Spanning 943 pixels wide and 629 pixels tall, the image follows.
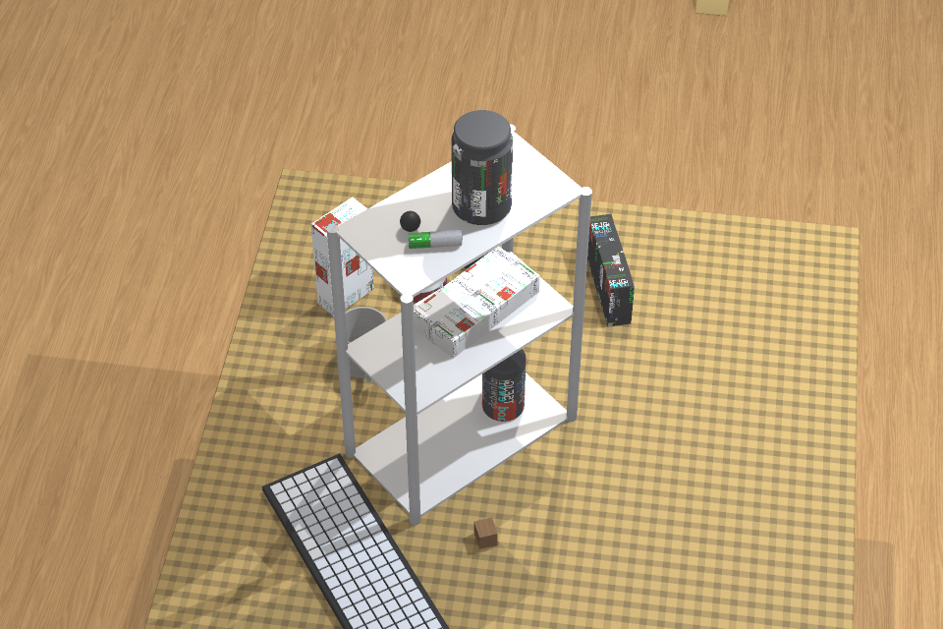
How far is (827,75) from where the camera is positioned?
15.031ft

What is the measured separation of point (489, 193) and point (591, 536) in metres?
0.603

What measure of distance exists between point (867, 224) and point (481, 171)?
78.34 inches

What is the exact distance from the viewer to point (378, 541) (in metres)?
2.790

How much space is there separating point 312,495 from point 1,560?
1075 mm

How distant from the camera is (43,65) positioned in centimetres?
460.5

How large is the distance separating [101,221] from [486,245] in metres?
1.935

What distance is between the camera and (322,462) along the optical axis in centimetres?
288.8

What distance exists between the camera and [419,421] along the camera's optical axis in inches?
116.19

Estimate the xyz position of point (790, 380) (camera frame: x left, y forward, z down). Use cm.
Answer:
(-50.4, 301.2, 10.5)

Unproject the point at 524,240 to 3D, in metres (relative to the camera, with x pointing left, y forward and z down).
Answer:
(-0.089, 3.213, -0.125)

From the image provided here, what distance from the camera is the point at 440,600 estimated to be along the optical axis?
2.743 m

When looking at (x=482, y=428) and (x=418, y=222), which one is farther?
(x=482, y=428)

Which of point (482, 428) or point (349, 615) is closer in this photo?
point (349, 615)

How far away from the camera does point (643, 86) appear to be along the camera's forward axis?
14.940 feet

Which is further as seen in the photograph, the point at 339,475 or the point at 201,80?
the point at 201,80

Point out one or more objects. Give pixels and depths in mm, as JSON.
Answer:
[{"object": "battery", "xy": [435, 239], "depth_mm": 2505}, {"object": "jar", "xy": [481, 167], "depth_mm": 2459}]

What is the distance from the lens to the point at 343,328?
2.686 metres
